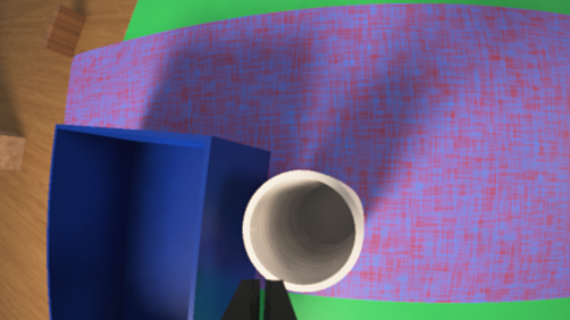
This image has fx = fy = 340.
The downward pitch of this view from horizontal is 74 degrees.
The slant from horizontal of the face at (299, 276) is 88 degrees.
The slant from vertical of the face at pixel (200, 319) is 0 degrees.
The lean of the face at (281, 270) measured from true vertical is 2 degrees.
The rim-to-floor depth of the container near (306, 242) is 9 cm.
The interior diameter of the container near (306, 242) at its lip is 6 cm.
